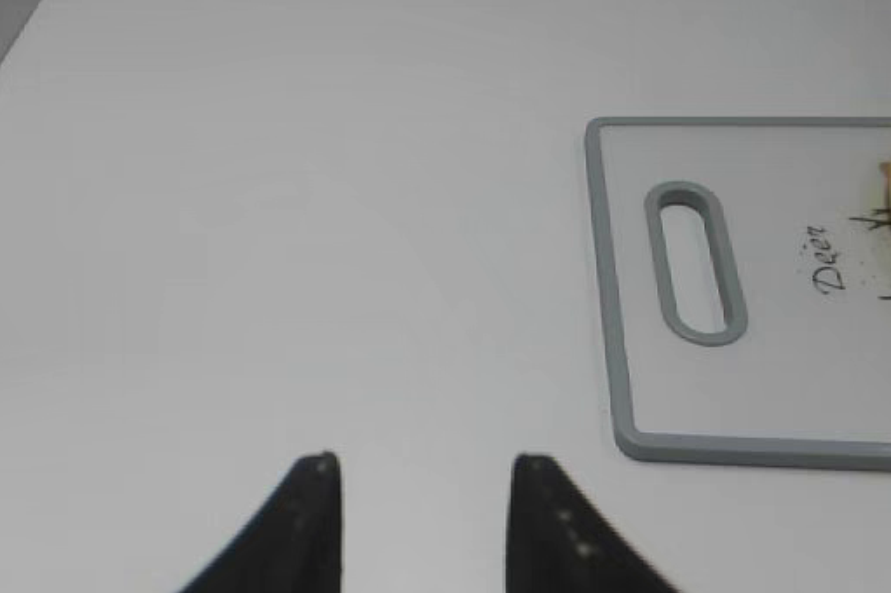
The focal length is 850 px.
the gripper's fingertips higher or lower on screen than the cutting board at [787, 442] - Lower.
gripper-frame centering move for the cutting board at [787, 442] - Right: 0.158 m, down: 0.115 m.
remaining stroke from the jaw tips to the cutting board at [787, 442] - 0.219 m.
